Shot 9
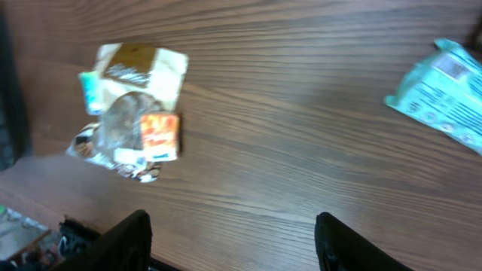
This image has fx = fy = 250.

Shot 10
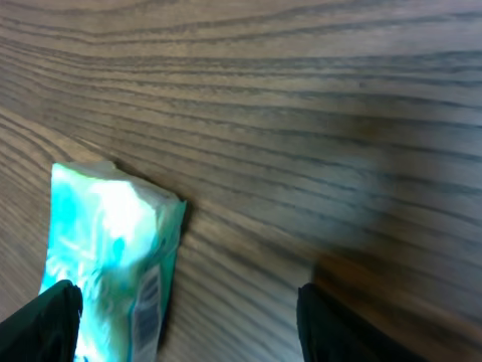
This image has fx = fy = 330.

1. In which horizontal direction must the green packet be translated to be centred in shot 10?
right
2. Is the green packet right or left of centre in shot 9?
right
